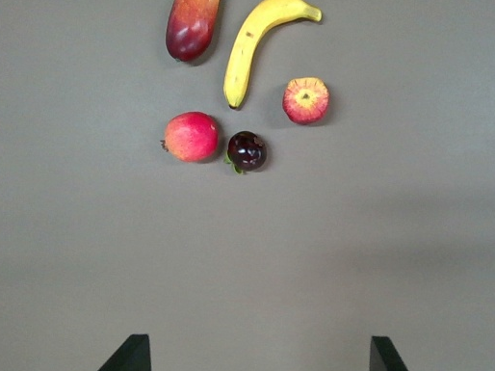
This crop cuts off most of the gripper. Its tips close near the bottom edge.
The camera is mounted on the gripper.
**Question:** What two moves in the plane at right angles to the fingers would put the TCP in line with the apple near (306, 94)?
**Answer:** 4 cm to the right, 20 cm up

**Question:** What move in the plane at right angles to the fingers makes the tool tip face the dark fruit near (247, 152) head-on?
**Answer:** 4 cm to the left, 12 cm up

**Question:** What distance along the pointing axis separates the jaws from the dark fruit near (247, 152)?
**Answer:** 40 cm

